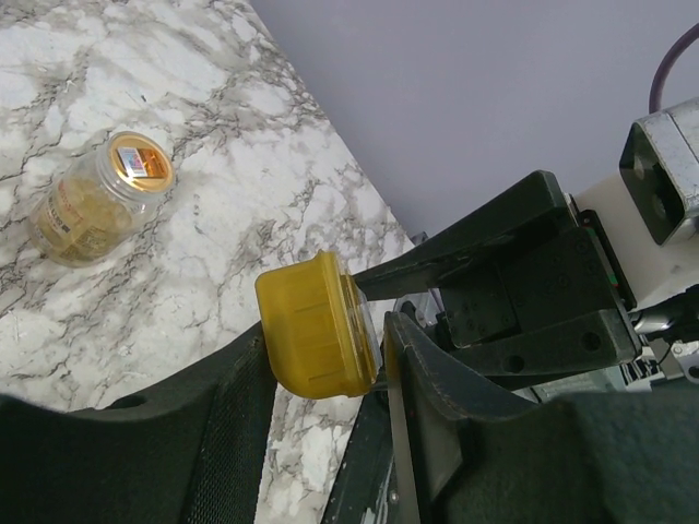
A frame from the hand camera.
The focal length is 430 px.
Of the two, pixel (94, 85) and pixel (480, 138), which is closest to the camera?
Pixel (94, 85).
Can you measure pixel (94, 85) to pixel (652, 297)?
416 mm.
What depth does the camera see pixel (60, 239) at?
254 mm.
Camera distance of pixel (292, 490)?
347 mm.
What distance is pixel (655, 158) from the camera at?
149 mm.
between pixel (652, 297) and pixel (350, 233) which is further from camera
Pixel (350, 233).
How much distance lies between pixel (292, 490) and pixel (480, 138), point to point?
583 mm.
